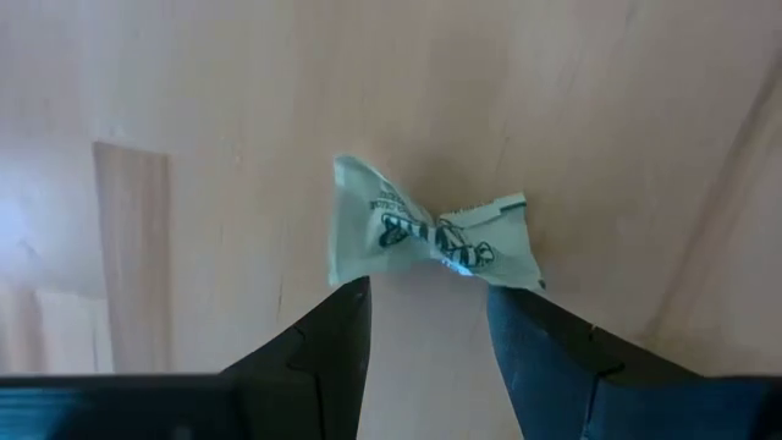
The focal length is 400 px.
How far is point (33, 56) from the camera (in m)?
0.099
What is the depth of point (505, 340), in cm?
9.2
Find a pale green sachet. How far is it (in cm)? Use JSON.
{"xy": [389, 236], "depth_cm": 10.2}
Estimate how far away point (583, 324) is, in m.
0.076
